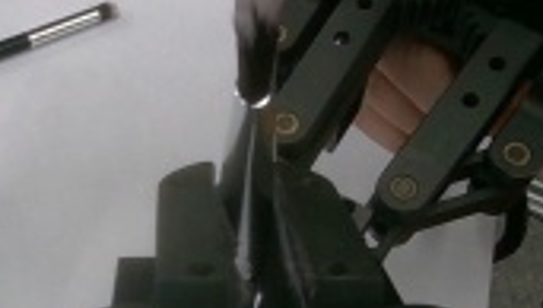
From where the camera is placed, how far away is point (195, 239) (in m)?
0.08

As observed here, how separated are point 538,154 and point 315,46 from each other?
4.8 centimetres

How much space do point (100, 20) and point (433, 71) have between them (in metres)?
0.20

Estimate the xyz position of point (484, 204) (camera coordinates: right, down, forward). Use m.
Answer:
(0.041, 0.010, 0.142)

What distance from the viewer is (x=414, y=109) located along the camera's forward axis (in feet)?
0.65

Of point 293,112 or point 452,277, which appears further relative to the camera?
point 452,277

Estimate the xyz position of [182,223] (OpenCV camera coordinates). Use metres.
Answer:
(-0.011, 0.009, 0.087)

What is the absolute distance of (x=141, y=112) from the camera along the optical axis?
305 millimetres

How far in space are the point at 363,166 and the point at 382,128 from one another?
0.366 feet

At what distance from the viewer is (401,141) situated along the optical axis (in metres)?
0.21

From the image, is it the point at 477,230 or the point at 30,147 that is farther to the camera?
the point at 477,230

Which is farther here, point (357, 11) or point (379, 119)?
point (379, 119)

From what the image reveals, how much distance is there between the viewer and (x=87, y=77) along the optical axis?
30.8 cm

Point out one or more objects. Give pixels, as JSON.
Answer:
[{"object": "slim makeup brush", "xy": [249, 138]}]

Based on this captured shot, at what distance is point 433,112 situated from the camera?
5.52 inches

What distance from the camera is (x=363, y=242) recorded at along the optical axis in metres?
0.09

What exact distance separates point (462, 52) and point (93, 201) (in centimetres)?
15.7

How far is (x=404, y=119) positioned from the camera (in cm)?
20.1
